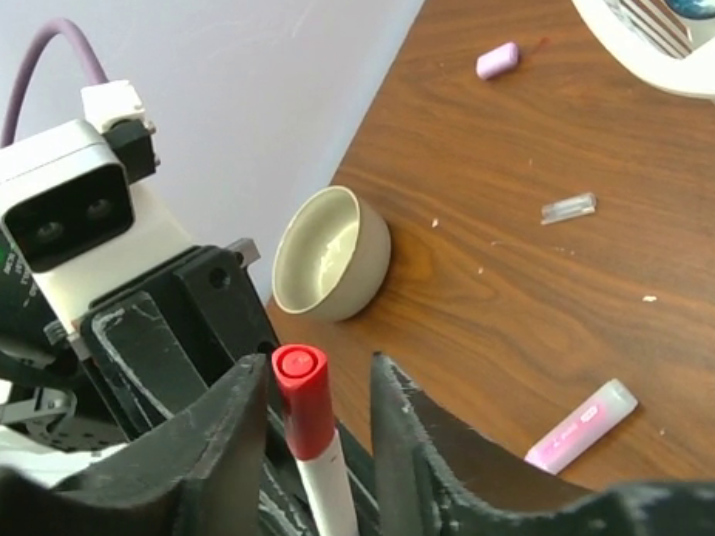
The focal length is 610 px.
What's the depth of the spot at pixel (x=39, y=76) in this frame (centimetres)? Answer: 61.9cm
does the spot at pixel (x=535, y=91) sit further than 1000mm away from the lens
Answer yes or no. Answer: No
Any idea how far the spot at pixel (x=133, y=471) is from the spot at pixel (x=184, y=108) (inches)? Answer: 26.9in
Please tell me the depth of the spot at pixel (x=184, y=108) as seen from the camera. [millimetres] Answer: 701mm
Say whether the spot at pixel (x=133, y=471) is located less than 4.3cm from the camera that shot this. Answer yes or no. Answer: No
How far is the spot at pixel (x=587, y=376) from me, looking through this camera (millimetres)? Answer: 424mm
